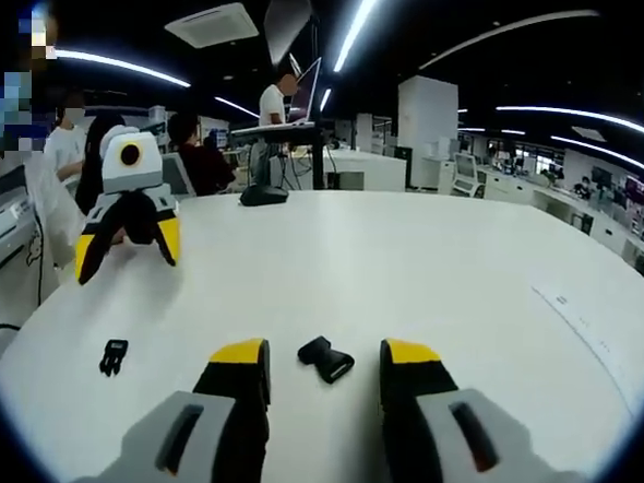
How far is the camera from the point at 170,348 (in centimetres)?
12.0

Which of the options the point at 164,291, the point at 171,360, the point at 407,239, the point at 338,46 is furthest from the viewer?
the point at 338,46

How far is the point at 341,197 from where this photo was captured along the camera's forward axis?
19.43 inches

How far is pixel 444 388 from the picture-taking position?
0.06 metres

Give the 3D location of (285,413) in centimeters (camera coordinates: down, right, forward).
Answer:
(8.5, -1.8, 9.0)

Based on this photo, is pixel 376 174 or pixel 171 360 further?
pixel 376 174

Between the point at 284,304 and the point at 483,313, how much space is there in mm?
163

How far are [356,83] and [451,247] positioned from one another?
5.74m

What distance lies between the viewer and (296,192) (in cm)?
54.1

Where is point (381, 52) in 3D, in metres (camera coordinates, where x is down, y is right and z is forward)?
(-3.495, 1.081, 3.093)

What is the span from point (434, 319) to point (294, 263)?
142mm

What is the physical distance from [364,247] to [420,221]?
0.492 feet

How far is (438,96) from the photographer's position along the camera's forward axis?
140.92 inches

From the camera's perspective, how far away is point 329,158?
5.951ft

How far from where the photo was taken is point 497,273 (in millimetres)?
199

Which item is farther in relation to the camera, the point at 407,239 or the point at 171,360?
the point at 407,239

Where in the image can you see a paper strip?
(585, 328)

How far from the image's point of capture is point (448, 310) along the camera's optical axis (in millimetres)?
156
